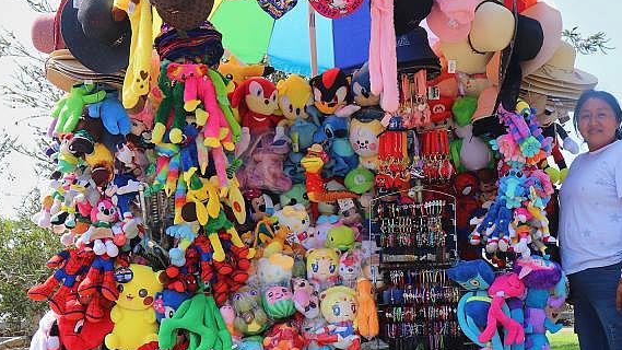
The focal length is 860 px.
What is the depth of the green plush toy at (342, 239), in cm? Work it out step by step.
Edge pixels: (325, 238), (356, 238)
Physical size ~ 19.5 cm
Apparent size = 356 - 325 = 31 px
Depth = focal length * physical size / apparent size = 860 * 19.5 / 31 = 541.0 cm
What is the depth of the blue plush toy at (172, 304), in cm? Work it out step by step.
Edge pixels: (187, 293), (158, 323)
Physical size ~ 24.0 cm
Apparent size = sqrt((187 - 158)**2 + (323 - 293)**2) = 42 px
Depth = focal length * physical size / apparent size = 860 * 24.0 / 42 = 491.4 cm
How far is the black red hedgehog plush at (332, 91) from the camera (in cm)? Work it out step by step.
Edge pixels: (331, 68), (331, 114)
Physical size ~ 30.7 cm
Apparent size = 114 - 68 = 46 px
Depth = focal length * physical size / apparent size = 860 * 30.7 / 46 = 574.0 cm
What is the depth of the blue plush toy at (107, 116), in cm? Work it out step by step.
Edge pixels: (107, 93), (129, 133)
Physical size ~ 27.1 cm
Apparent size = sqrt((129 - 107)**2 + (133 - 93)**2) = 46 px
Depth = focal length * physical size / apparent size = 860 * 27.1 / 46 = 506.7 cm
